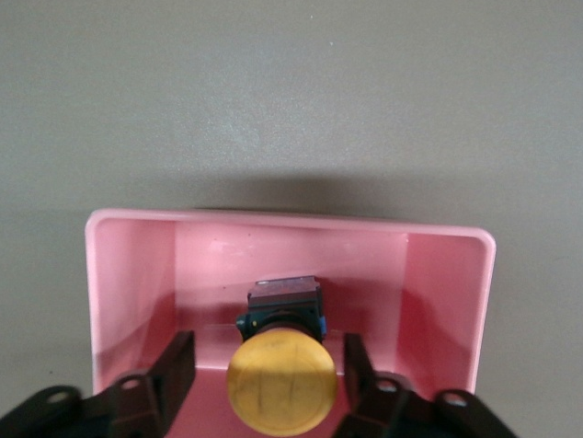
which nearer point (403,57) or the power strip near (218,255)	can't see any power strip
yellow button position in the image	(281,385)
estimated 3D distance, point (33,72) to point (482,62)	237 millimeters
camera depth of point (287,96)	188 millimeters
